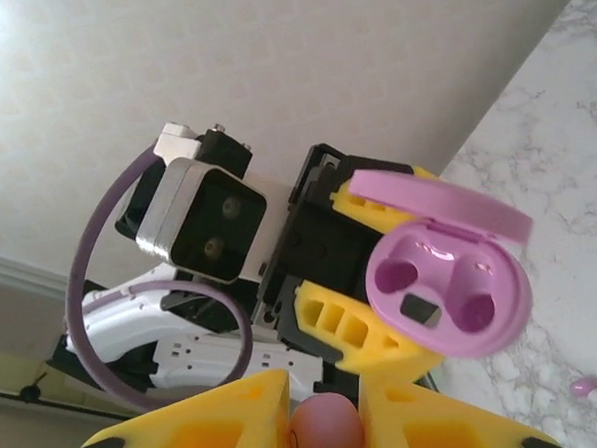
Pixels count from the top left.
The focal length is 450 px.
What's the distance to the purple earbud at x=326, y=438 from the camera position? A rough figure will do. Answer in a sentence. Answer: In camera coordinates, the purple earbud at x=326, y=438 has a depth of 8 cm.
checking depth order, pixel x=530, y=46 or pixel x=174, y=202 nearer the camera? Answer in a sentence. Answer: Looking at pixel x=530, y=46 and pixel x=174, y=202, what sits nearer the lens is pixel x=174, y=202.
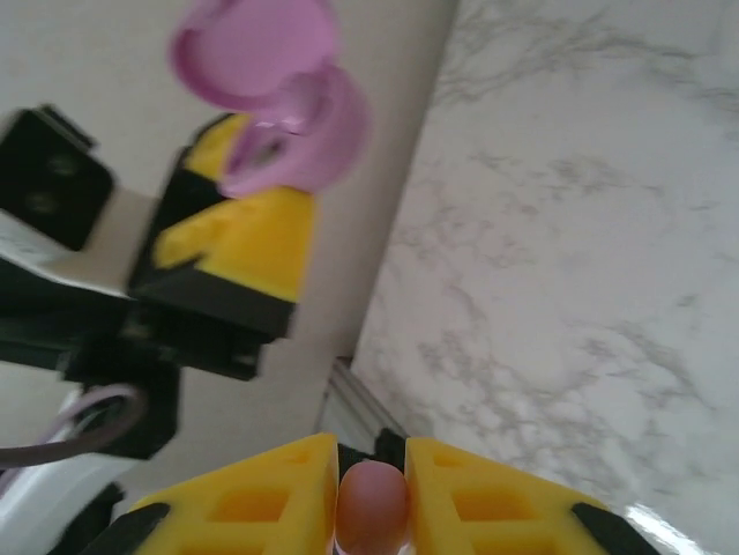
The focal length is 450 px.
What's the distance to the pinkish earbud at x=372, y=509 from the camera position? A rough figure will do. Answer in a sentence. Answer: In camera coordinates, the pinkish earbud at x=372, y=509 has a depth of 8 cm.
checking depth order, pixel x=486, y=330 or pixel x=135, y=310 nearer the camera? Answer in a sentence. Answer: Looking at pixel x=486, y=330 and pixel x=135, y=310, what sits nearer the lens is pixel x=135, y=310.
